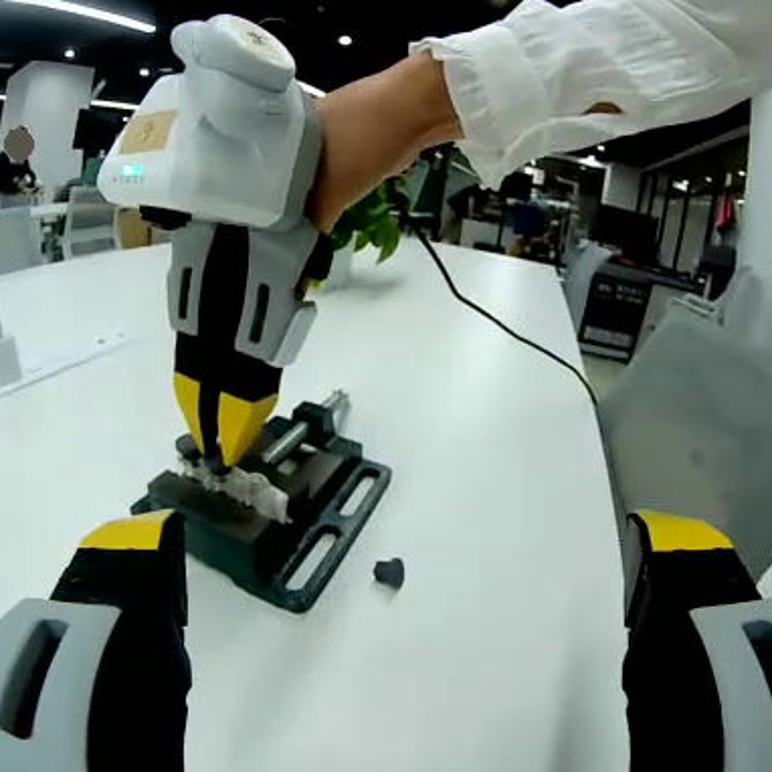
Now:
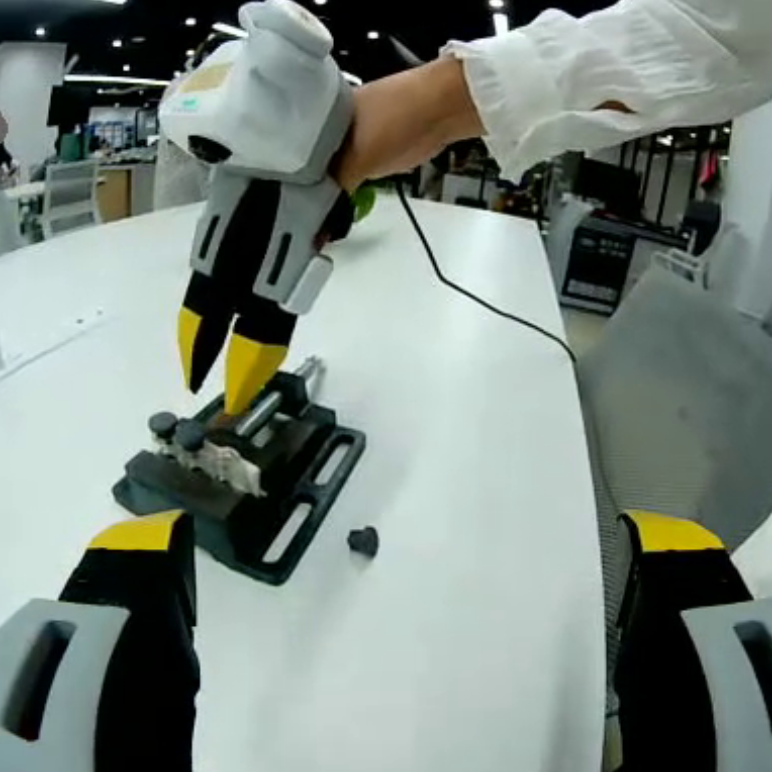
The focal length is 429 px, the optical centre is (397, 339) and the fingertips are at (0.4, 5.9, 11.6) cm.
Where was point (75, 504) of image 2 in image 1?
[89, 512]
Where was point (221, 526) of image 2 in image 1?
[246, 551]
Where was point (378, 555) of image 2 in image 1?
[403, 586]
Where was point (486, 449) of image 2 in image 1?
[509, 486]
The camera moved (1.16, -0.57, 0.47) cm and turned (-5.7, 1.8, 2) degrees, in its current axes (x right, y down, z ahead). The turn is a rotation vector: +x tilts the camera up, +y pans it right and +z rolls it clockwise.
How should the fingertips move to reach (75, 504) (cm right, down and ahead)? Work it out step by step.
Match in image 1: (89, 512)
Lens distortion: too large to triangulate
Estimated depth ≈ 21.4 cm
Right of the camera ≈ -21.9 cm
Down from the camera ≈ 11.2 cm
From the fingertips = (right, down, depth) - fingertips = (-21.9, 11.2, 21.4) - (0.4, 5.9, 11.6) = (-22.3, 5.3, 9.8) cm
Between the fingers? no
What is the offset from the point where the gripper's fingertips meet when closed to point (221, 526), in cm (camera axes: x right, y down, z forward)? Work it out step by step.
Match in image 1: (246, 551)
Lens distortion: too large to triangulate
Estimated depth ≈ 19.3 cm
Right of the camera ≈ -9.1 cm
Down from the camera ≈ 9.7 cm
From the fingertips = (right, down, depth) - fingertips = (-9.1, 9.7, 19.3) - (0.4, 5.9, 11.6) = (-9.5, 3.8, 7.7) cm
Between the fingers? no
